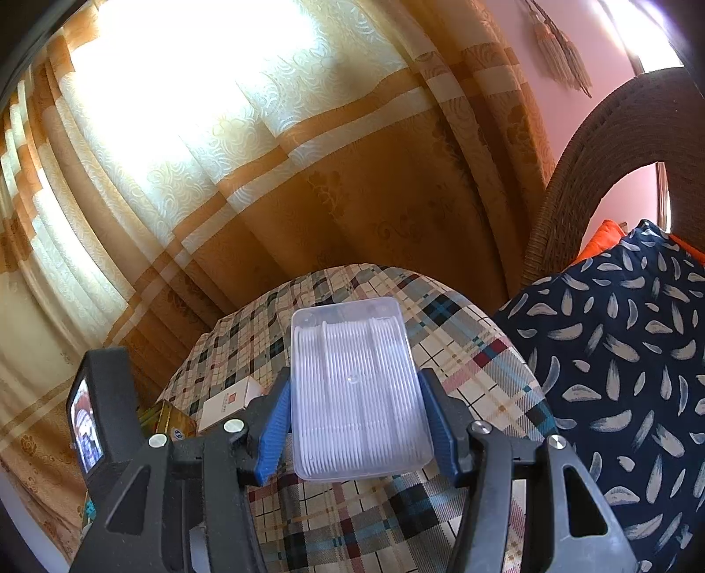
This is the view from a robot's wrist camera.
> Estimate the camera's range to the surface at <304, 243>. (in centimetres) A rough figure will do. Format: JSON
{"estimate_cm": 46}
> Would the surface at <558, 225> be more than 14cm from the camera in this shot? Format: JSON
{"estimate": true}
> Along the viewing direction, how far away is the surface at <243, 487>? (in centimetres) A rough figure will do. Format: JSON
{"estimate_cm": 5}
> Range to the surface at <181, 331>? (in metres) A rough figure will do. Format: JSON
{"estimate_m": 0.60}
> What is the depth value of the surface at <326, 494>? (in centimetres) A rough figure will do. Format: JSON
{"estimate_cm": 14}
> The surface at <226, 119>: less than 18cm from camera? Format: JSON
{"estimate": false}
